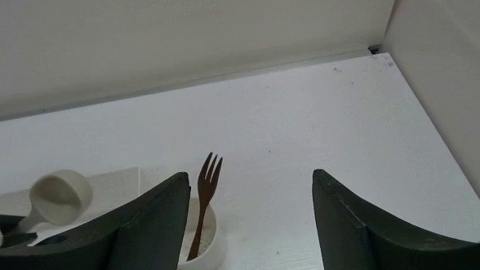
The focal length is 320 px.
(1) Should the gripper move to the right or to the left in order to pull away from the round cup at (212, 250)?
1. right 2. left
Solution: 1
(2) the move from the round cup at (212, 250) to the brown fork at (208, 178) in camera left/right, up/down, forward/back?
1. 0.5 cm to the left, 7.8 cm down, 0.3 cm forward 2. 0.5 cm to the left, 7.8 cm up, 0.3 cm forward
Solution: 2
